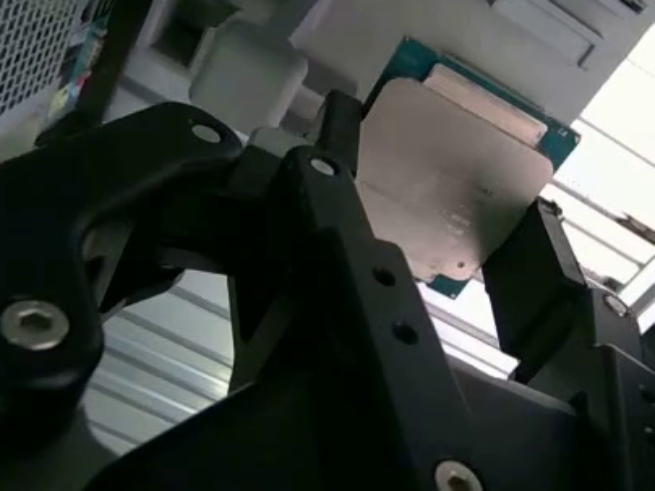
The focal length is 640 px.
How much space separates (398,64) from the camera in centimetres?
13.0

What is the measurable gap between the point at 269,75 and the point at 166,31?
0.449 ft

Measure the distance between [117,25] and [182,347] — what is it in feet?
0.752

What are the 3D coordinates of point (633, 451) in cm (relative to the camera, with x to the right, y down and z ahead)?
(3.8, 2.5, 7.7)

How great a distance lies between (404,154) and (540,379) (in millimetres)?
54

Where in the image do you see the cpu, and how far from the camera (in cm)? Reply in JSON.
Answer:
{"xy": [462, 170], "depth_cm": 13.6}

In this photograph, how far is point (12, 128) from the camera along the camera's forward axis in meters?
0.290

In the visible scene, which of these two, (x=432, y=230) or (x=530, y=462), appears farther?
(x=432, y=230)

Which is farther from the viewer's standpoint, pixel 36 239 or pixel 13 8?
pixel 13 8

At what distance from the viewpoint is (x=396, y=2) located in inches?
12.16

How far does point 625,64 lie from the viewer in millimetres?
314

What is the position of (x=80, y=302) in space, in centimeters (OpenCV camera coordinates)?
(-2.5, 0.6, 6.9)

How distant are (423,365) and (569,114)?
291mm

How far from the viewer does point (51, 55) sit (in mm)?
284

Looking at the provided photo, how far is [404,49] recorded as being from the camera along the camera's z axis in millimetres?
129

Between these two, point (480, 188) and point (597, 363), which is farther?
point (480, 188)

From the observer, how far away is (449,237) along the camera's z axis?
14.6 cm

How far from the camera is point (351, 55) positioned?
32.7 centimetres
